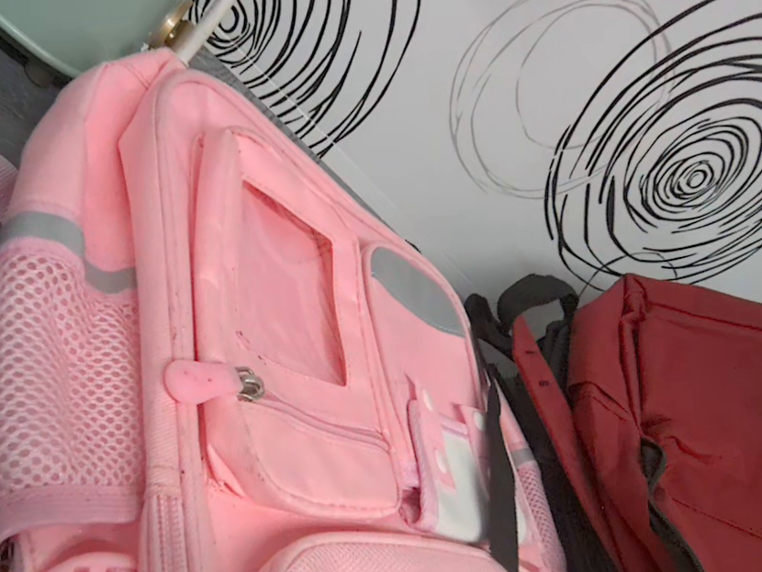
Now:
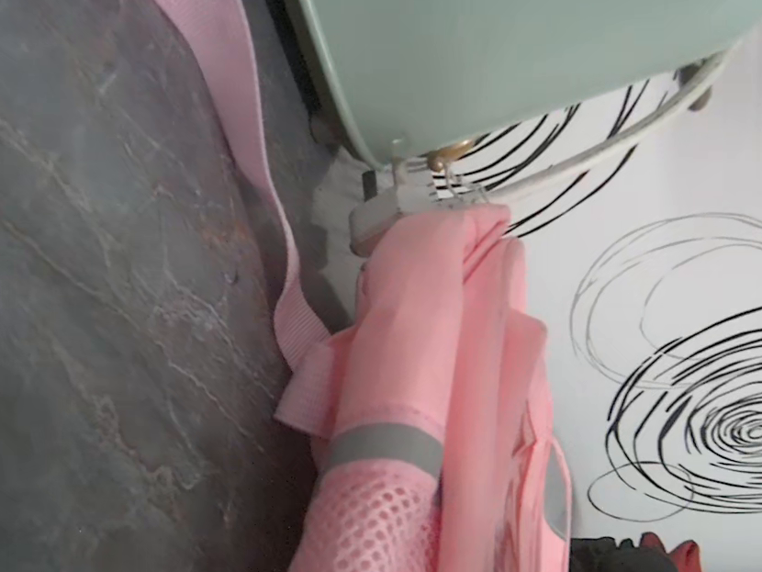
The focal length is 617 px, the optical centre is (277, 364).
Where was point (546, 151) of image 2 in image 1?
[348, 22]
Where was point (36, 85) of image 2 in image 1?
out of view
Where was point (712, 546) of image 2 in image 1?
hidden
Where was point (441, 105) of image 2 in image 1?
out of view
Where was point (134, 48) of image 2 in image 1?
out of view
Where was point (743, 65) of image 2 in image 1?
out of view
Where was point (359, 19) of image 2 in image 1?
out of view
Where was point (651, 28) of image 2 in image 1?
out of view
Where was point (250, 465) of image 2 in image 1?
out of view
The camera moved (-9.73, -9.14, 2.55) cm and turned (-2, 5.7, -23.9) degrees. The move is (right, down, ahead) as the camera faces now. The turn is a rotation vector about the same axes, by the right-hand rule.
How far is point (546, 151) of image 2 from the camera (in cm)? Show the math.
In image 1: (348, 22)
Lens distortion: small, but non-square pixels can throw off triangulation
Depth by eye ~ 49.6 cm
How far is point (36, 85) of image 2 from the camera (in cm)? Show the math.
In image 1: out of view, so can't triangulate
Depth by eye ~ 12.5 cm
